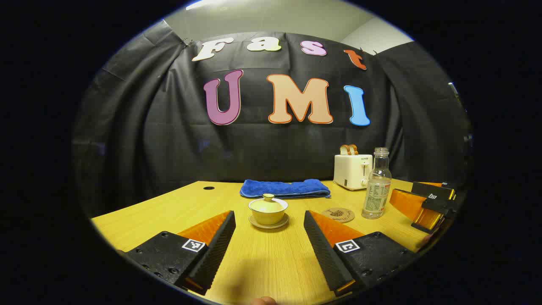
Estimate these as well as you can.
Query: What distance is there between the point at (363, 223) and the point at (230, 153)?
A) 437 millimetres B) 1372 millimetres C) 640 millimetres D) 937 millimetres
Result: C
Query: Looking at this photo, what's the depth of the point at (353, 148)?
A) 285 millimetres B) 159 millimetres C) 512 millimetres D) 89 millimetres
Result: C
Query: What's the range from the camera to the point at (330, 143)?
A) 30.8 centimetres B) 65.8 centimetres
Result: B
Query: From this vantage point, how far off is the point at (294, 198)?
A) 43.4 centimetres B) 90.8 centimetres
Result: A
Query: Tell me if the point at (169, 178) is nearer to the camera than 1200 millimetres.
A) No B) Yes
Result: B
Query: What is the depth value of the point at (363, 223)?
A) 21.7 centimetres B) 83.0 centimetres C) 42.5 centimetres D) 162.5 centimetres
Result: A
